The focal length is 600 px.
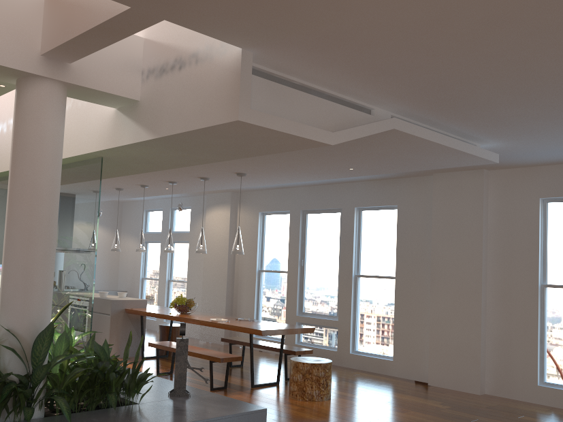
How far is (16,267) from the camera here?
12.5ft

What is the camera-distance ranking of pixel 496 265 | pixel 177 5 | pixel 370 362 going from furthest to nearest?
1. pixel 370 362
2. pixel 496 265
3. pixel 177 5

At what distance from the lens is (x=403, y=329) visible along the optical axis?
321 inches

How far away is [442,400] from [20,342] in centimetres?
475

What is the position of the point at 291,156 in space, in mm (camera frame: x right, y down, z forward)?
(102, -553, 6111)

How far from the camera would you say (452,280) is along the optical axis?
759 cm

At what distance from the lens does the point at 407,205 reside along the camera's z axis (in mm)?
8308

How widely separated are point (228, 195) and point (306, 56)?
718 cm

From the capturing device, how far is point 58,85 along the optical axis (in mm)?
4004

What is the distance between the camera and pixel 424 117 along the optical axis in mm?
5105

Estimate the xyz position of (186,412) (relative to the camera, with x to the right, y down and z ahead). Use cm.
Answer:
(-66, 140, 415)

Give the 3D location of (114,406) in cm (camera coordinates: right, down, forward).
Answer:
(-113, 132, 404)

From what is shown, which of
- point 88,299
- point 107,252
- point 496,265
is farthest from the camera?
point 107,252

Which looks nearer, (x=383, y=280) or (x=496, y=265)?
(x=496, y=265)

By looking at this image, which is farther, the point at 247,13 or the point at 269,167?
the point at 269,167

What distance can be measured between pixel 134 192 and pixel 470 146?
6.02 metres

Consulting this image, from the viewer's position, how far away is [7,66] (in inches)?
147

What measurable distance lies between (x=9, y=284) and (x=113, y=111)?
1585mm

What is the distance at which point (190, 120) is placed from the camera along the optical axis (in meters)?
3.95

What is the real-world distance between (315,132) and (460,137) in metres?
2.23

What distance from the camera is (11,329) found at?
12.4ft

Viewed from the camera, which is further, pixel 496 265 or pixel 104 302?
pixel 104 302

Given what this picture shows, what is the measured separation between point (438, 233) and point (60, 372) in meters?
5.23
